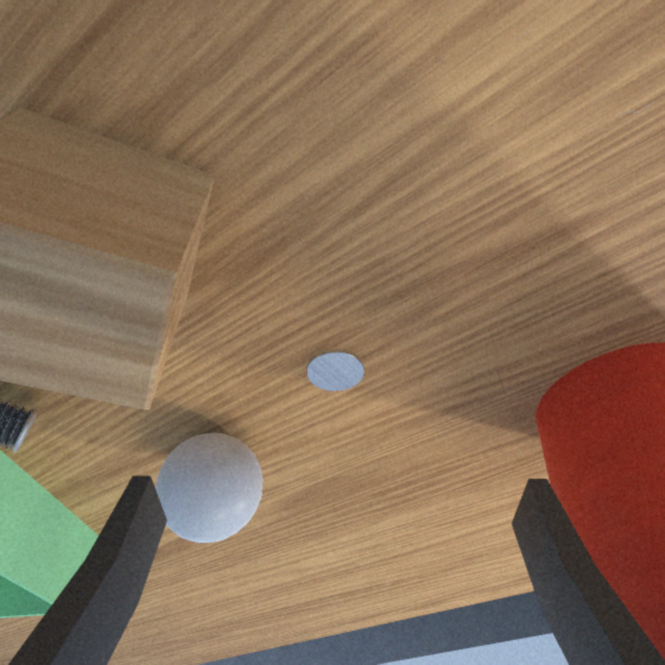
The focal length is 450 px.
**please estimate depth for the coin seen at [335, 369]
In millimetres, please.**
Depth: 157 mm.

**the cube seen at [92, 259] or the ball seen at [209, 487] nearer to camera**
The cube, it seems.

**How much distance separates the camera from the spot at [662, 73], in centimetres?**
9.7 cm, roughly.

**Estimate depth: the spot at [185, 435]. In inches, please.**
The camera is 7.3 in from the spot at [185, 435].

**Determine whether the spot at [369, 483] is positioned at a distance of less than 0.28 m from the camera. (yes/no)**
Yes.

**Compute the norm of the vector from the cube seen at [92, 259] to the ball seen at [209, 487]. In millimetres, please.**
Approximately 103 mm.

